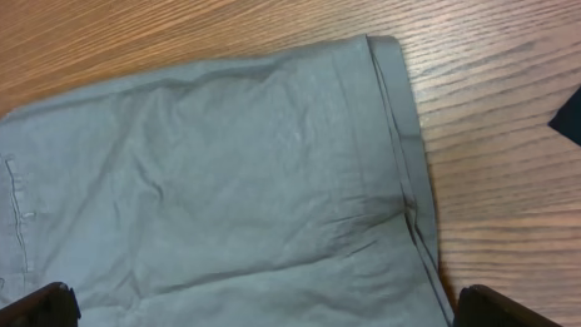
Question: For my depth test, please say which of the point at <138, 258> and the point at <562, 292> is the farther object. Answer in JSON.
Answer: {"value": "point at <138, 258>"}

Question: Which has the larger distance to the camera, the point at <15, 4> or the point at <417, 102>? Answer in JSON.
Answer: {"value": "point at <15, 4>"}

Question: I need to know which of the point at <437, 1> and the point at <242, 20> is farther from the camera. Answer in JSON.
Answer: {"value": "point at <242, 20>"}

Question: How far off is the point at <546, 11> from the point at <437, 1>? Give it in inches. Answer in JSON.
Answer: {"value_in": 2.8}

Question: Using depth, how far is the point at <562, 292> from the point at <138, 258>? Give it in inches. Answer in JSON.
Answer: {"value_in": 14.1}

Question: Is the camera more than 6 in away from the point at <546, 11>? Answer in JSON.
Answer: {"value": true}

